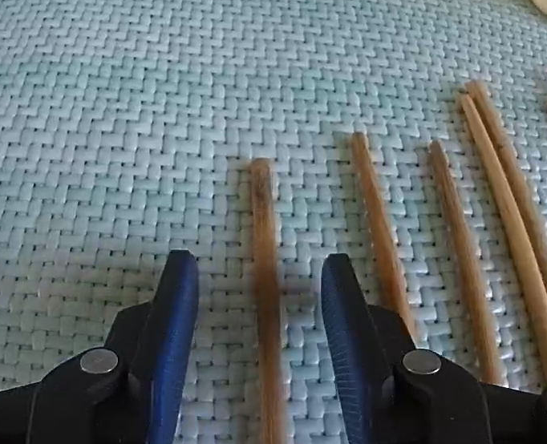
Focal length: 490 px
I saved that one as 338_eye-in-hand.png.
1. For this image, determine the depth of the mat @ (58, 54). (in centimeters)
~15.6 cm.
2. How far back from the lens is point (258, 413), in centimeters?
~11.7 cm.
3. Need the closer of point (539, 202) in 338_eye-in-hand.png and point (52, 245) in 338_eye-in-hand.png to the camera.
Point (52, 245) in 338_eye-in-hand.png.
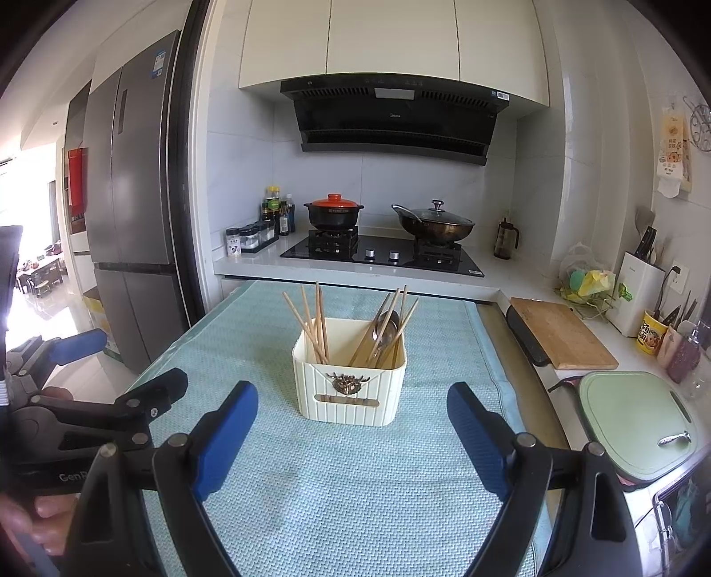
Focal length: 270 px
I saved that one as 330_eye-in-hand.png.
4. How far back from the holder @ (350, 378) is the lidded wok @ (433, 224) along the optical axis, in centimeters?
~55.9 cm.
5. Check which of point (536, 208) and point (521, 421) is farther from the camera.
Point (536, 208).
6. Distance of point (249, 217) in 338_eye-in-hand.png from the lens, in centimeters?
~14.0 cm.
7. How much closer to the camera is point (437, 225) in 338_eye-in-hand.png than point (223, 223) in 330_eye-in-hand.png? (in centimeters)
81.7 cm.
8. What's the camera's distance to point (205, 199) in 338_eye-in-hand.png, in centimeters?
~14.1 cm.
